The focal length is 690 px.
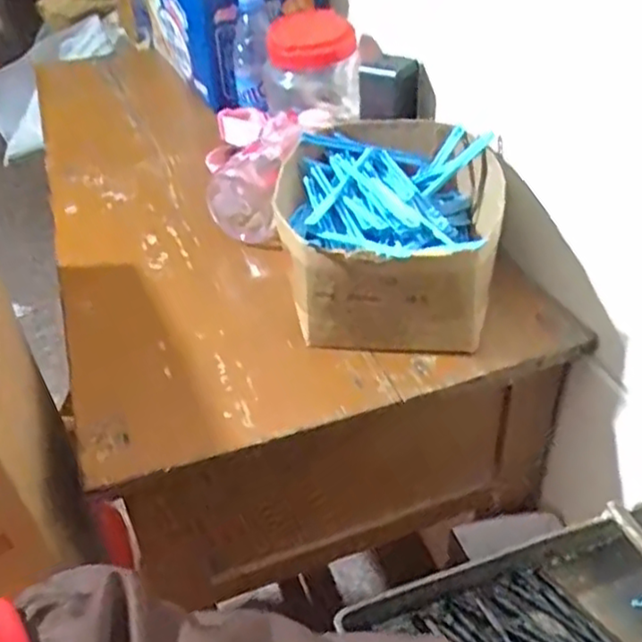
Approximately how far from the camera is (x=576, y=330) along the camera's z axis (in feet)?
1.898

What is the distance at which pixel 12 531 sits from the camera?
0.472 m

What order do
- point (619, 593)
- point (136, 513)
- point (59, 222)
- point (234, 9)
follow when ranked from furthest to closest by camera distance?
point (234, 9), point (59, 222), point (136, 513), point (619, 593)

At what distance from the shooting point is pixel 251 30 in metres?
0.855

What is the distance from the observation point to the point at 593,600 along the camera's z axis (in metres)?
0.340

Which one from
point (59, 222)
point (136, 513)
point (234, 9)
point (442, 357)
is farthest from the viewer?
point (234, 9)

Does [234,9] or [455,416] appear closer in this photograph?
[455,416]

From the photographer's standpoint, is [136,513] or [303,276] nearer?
[136,513]

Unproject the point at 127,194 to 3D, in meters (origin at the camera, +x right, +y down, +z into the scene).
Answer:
(-0.232, -0.152, 0.821)

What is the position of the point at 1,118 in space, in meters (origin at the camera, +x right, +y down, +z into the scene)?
(-0.715, -0.453, 1.533)

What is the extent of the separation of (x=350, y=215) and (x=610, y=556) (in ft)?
1.185

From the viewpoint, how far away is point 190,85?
1.005 metres

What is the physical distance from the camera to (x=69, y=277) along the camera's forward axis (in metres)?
0.678

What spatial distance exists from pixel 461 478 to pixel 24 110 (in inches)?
51.56

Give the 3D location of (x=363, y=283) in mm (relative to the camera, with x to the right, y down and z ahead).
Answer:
(32, -28, 515)

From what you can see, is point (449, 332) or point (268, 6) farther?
point (268, 6)

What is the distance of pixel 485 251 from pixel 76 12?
1696mm

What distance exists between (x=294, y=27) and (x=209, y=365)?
0.462m

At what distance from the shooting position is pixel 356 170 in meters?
0.662

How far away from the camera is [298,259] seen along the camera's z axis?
56.8 centimetres

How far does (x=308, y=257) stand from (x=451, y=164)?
0.205m

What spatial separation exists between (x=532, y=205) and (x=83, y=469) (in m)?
0.428

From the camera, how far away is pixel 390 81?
715 millimetres
